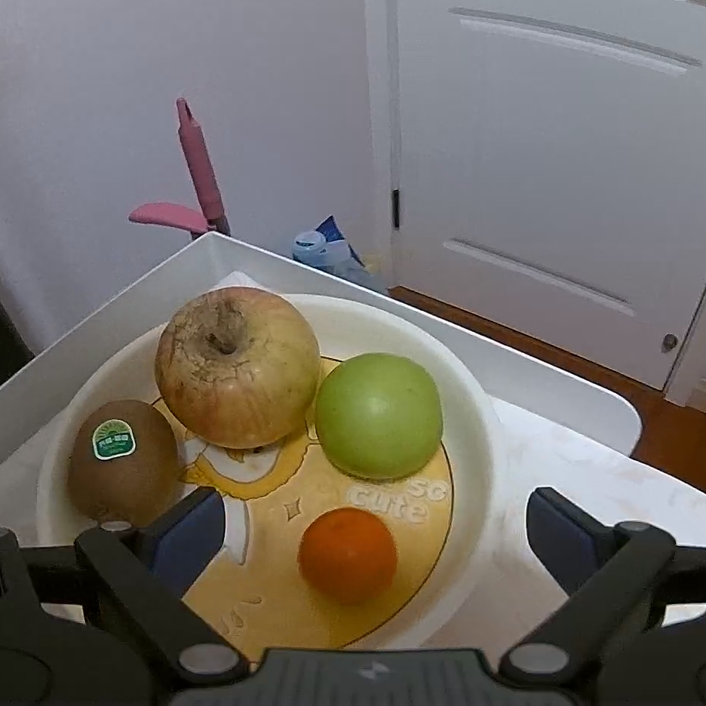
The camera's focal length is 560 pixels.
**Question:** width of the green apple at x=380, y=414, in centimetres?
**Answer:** 5.2 centimetres.

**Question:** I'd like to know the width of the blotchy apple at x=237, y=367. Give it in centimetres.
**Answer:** 7.1 centimetres.

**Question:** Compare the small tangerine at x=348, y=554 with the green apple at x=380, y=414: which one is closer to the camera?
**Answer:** The small tangerine.

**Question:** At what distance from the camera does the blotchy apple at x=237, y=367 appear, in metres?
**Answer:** 0.218 metres.

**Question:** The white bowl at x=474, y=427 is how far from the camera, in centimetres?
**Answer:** 23.4 centimetres.

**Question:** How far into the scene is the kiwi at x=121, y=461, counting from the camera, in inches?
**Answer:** 8.2 inches.

